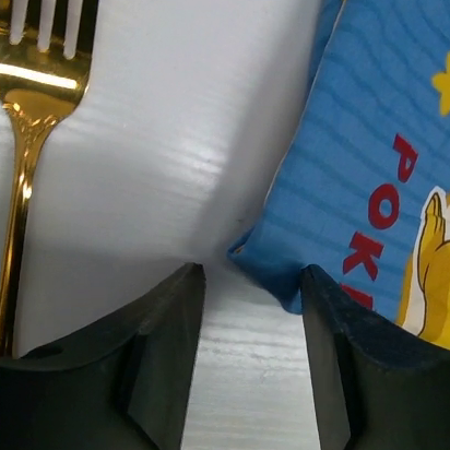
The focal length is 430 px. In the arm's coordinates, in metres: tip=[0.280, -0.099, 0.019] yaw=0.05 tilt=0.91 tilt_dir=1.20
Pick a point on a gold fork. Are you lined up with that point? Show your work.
Gold fork: pixel (38, 85)
Spot straight below the gripper: (249, 272)
Offset right in the image ≈ -0.063 m
Offset up in the image ≈ 0.058 m
Image right, in the arm's axes = (cos(yaw), sin(yaw)) = (cos(0.05), sin(0.05)) = (0.999, 0.050)
Image up, in the arm's axes = (-sin(yaw), cos(yaw)) = (-0.050, 0.999)
Move = offset right × image right + offset up × image up = -0.063 × (0.999, 0.050) + 0.058 × (-0.050, 0.999) = (-0.066, 0.055) m
Goal = tip + move = (0.280, -0.099) + (-0.066, 0.055) = (0.214, -0.044) m
Distance to move = √((-0.066)² + 0.055²) = 0.086 m
Lined up (within 0.02 m)? 0.086 ≥ 0.02, so no
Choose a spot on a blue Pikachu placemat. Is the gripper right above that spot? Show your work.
Blue Pikachu placemat: pixel (443, 178)
Spot straight below the gripper: (249, 272)
Offset right in the image ≈ 0.099 m
Offset up in the image ≈ 0.032 m
Image right, in the arm's axes = (cos(yaw), sin(yaw)) = (cos(0.05), sin(0.05)) = (0.999, 0.050)
Image up, in the arm's axes = (-sin(yaw), cos(yaw)) = (-0.050, 0.999)
Move = offset right × image right + offset up × image up = 0.099 × (0.999, 0.050) + 0.032 × (-0.050, 0.999) = (0.097, 0.037) m
Goal = tip + move = (0.280, -0.099) + (0.097, 0.037) = (0.377, -0.062) m
Distance to move = √(0.097² + 0.037²) = 0.104 m
Lined up (within 0.02 m)? 0.104 ≥ 0.02, so no
